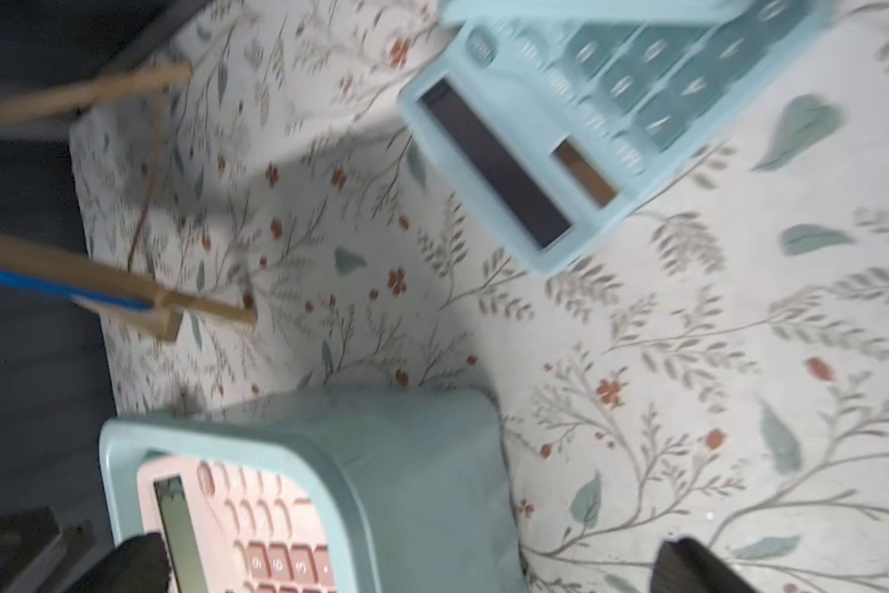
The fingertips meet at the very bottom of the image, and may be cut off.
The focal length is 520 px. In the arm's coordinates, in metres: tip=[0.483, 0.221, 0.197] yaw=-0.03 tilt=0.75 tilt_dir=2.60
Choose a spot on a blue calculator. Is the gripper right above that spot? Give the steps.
Blue calculator: at (557, 116)
Going straight down, the gripper lands at: (674, 346)
Offset right in the image ≈ -0.049 m
Offset up in the image ≈ 0.099 m
Image right, in the arm's axes = (cos(yaw), sin(yaw)) = (cos(-0.03), sin(-0.03)) = (1.000, -0.030)
Image up, in the arm's axes = (-sin(yaw), cos(yaw)) = (0.030, 1.000)
Move = offset right · image right + offset up · image up = -0.049 · (1.000, -0.030) + 0.099 · (0.030, 1.000) = (-0.046, 0.100) m
Goal = tip + move = (0.483, 0.221) + (-0.046, 0.100) = (0.437, 0.321) m
Length of the move = √((-0.046)² + 0.100²) = 0.110 m
Lined up (within 0.02 m)? 0.110 ≥ 0.02, so no
